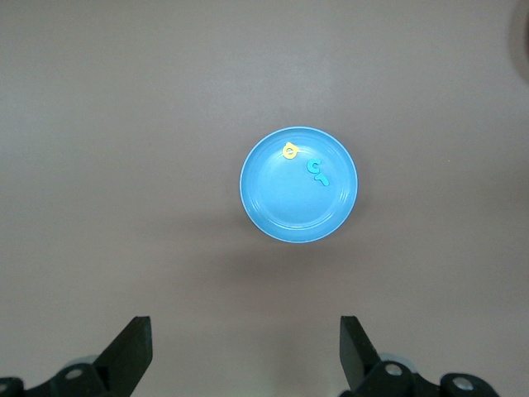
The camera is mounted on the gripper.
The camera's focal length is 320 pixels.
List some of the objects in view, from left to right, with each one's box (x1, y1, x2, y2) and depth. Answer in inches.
- blue plate: [240, 127, 358, 243], 21.9 in
- yellow letter: [283, 142, 299, 160], 21.5 in

